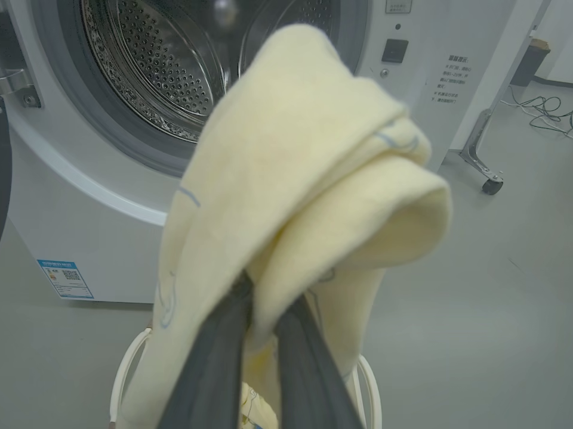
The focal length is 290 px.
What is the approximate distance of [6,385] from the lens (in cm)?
41.4

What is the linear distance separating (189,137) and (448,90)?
12.58 inches

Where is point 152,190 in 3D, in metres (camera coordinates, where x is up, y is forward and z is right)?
(0.033, 0.392, -0.186)

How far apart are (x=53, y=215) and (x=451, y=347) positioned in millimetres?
721

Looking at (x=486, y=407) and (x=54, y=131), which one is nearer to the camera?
(x=54, y=131)

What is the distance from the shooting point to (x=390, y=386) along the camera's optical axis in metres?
0.511

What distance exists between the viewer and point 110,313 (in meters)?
0.532

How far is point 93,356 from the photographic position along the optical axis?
0.471 metres

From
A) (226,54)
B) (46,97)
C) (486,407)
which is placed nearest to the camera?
(46,97)

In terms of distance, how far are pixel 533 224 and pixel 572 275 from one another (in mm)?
209

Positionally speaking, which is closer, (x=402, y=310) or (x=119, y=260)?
(x=119, y=260)

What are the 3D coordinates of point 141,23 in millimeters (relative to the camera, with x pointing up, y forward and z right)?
(247, 350, -185)

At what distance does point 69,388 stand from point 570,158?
2.002 meters

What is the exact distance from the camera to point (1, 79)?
0.255 metres

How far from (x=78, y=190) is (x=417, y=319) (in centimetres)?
64.9

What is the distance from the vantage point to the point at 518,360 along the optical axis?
58.6 cm

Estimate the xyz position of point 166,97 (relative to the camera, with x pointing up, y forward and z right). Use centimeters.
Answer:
(16.6, 39.6, -17.0)

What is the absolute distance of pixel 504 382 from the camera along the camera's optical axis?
0.545 m

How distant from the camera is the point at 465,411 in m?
0.497

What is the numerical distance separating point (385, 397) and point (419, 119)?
0.437 meters

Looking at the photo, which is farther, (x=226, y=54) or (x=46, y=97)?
(x=226, y=54)

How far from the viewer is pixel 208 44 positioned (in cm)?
37.7

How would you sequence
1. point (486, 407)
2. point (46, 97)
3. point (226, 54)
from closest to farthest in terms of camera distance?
point (46, 97)
point (226, 54)
point (486, 407)
